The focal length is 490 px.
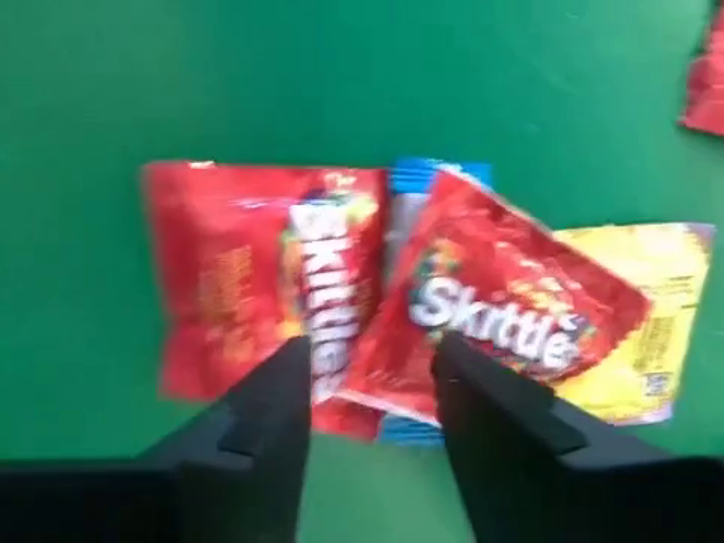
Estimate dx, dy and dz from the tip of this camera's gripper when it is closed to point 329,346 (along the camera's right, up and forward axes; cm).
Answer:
(-1.4, -0.4, 3.8)

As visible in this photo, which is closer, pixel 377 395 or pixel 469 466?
pixel 469 466

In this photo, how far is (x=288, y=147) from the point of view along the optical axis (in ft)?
0.476

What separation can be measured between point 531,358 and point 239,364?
89mm

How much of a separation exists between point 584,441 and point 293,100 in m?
0.118

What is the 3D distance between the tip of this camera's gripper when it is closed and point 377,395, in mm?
47

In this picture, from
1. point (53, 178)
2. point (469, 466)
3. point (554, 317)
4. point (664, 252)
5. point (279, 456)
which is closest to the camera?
point (279, 456)

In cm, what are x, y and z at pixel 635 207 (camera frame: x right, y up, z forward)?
(9.7, 2.3, 17.9)

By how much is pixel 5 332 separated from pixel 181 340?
0.163 feet

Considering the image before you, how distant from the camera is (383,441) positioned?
0.553ft

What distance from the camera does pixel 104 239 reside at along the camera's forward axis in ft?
0.449

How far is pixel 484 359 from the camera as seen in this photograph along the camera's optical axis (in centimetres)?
9.1

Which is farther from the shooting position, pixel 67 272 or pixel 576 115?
pixel 576 115

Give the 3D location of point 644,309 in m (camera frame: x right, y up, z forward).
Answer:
(0.088, -0.012, 0.158)

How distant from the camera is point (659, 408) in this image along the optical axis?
0.637ft

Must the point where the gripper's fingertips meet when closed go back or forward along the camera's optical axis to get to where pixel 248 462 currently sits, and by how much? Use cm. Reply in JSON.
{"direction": "back", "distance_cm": 5.6}

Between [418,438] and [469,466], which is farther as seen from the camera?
[418,438]

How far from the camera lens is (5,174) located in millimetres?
127

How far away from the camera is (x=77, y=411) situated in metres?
0.143

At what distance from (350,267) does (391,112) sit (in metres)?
0.049

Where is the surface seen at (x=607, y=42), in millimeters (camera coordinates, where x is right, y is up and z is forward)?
(80, 75, 165)

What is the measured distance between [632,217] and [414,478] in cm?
12.1

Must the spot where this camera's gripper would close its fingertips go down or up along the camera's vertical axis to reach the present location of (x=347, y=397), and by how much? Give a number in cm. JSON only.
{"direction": "down", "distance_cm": 2.0}

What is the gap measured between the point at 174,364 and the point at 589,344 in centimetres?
12.9

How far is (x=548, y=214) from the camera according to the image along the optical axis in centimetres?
17.1

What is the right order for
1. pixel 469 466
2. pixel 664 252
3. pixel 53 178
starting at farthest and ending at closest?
1. pixel 664 252
2. pixel 53 178
3. pixel 469 466

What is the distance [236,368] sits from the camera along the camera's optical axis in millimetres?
143
